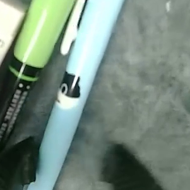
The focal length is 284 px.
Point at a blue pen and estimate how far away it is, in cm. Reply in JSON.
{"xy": [86, 65], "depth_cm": 9.7}
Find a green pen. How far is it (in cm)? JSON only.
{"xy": [48, 9], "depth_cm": 8.6}
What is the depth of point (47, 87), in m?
0.106
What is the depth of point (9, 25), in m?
0.085
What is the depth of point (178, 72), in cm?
10.3
